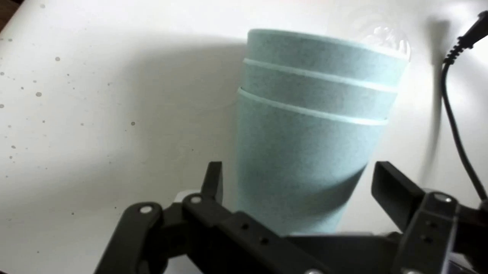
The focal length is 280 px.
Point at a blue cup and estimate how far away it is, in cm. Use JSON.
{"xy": [305, 147], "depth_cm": 12.4}
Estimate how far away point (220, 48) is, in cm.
19.4
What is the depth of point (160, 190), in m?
0.206
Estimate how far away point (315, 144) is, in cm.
12.3
